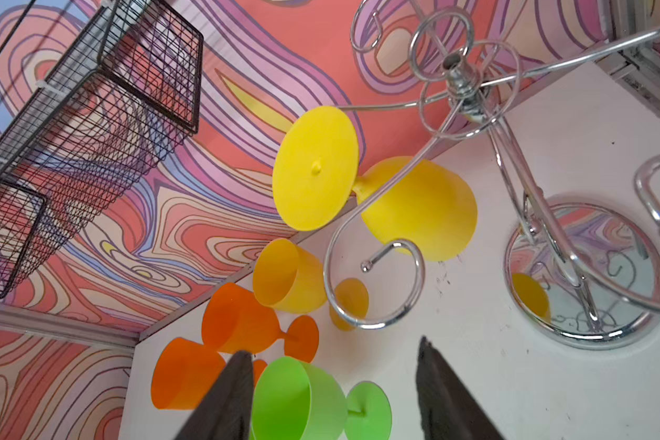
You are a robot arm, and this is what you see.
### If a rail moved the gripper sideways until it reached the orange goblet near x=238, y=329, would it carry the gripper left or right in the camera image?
Left.

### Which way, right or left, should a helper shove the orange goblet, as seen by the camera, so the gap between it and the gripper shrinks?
Right.

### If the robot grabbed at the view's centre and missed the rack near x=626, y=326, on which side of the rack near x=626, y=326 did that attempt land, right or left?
Left.

